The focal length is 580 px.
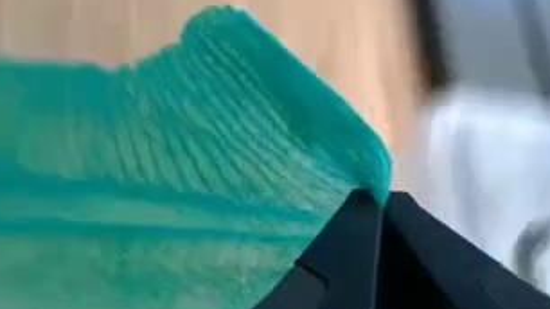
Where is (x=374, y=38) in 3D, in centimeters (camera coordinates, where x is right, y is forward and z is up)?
(9.3, 52.9, 10.7)

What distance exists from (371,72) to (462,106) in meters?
0.193

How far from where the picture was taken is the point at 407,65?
541mm

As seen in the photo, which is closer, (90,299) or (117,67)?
(90,299)

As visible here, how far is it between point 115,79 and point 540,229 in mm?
276

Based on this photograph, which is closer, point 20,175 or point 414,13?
point 20,175

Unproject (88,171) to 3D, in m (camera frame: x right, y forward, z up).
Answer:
(-0.107, 0.351, -0.009)

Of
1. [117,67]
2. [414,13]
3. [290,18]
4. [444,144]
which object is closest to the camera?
[444,144]

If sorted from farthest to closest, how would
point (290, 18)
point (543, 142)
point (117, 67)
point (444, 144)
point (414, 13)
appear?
point (414, 13) → point (290, 18) → point (117, 67) → point (543, 142) → point (444, 144)

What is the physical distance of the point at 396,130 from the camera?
510mm

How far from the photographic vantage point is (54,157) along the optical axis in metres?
0.348

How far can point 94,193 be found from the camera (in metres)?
0.349

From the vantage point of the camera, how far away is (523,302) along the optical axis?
0.064 meters

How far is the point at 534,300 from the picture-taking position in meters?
0.065

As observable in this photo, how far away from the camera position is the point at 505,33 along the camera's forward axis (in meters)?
2.069

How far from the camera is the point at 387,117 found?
0.509 m

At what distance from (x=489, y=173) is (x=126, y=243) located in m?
0.213

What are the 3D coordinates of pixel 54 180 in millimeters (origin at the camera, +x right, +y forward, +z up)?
(-123, 344, -14)

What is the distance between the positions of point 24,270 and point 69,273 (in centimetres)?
2.3

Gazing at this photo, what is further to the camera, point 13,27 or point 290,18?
point 290,18

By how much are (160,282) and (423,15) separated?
1.215 feet

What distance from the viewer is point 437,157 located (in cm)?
31.1

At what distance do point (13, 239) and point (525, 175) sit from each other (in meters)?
0.292
